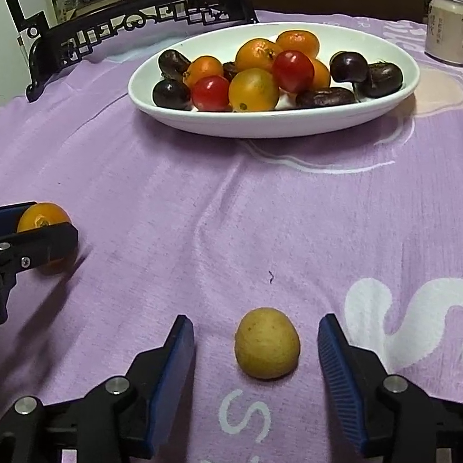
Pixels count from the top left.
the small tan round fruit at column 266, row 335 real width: 2 cm
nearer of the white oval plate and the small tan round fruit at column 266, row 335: The small tan round fruit
